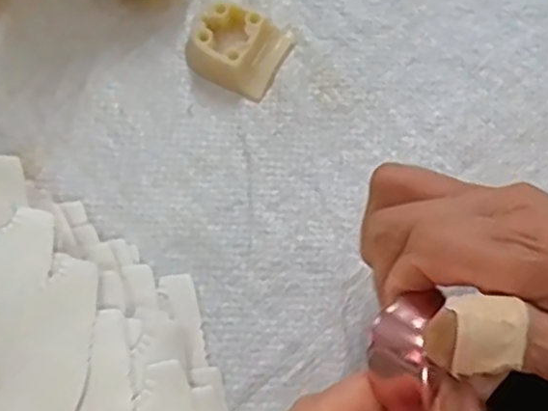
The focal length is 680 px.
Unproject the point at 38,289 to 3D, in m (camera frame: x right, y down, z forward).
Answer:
(-0.092, 0.034, 0.275)

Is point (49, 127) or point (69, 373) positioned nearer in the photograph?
point (69, 373)

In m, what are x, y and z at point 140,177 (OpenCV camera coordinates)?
(-0.060, -0.012, 0.320)

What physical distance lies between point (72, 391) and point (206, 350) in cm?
5.4

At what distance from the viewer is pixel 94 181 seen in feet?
1.052

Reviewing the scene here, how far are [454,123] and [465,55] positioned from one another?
0.038 meters

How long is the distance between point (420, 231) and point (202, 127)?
15.5 cm

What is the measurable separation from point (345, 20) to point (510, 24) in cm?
8.2

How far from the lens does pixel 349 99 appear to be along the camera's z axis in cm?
32.7

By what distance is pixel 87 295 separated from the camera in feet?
0.921

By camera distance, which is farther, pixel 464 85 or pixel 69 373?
pixel 464 85

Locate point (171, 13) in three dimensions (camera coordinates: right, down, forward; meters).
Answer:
(-0.049, -0.094, 0.353)

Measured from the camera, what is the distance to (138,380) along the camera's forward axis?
0.884 feet

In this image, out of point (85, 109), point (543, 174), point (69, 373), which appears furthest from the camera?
point (85, 109)

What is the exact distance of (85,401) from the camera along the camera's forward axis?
0.875ft

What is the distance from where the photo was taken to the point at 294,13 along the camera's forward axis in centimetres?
34.7

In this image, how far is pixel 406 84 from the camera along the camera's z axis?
0.328 metres

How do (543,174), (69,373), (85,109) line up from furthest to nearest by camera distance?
1. (85,109)
2. (543,174)
3. (69,373)

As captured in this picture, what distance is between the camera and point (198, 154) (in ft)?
1.057

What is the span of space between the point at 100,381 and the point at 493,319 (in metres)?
0.162

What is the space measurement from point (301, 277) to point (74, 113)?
134 millimetres

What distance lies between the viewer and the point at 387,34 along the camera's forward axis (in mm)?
338

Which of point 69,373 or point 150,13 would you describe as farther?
point 150,13
